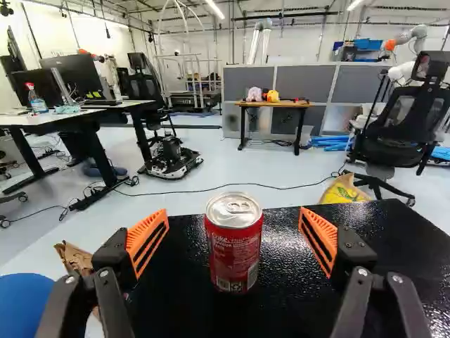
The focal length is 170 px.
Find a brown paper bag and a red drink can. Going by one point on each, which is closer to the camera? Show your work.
Brown paper bag: pixel (75, 258), depth ≈ 78.1 cm
Red drink can: pixel (235, 247), depth ≈ 15.2 cm
Comparison: 15.2 < 78.1
Closer: red drink can
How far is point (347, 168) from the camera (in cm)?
213.4
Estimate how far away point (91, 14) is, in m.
5.093
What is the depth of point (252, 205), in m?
0.168
